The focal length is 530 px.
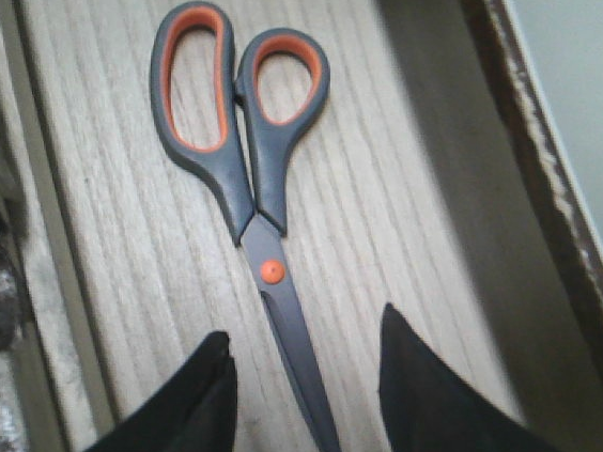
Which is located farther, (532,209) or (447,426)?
(532,209)

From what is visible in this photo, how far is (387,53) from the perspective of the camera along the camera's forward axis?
0.854 feet

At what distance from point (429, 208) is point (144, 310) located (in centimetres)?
13.3

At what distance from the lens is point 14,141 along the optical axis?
0.161m

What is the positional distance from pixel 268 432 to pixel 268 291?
0.176ft

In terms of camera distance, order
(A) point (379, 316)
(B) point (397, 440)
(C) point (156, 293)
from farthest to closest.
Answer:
(A) point (379, 316) > (C) point (156, 293) > (B) point (397, 440)

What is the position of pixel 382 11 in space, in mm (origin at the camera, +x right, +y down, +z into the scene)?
(41, -108, 265)

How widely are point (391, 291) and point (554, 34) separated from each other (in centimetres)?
11.9

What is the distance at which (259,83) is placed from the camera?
0.771 ft

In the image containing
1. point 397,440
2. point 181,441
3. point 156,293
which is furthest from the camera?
point 156,293

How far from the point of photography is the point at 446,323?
9.18 inches

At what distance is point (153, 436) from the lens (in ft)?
0.245

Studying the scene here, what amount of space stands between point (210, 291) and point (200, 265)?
0.43 inches

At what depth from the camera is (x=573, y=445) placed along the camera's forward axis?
0.753 ft

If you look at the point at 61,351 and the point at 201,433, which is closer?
the point at 201,433

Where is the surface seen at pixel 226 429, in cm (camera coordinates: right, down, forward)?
(-1.4, 3.9, 10.1)

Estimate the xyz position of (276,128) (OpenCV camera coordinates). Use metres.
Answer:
(-0.011, -0.042, 0.225)

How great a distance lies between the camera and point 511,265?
9.74 inches

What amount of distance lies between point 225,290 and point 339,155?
0.265 ft

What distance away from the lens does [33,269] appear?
0.505ft

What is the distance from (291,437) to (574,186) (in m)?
0.135

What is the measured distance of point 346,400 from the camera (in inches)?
8.46

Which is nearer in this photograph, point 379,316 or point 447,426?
point 447,426
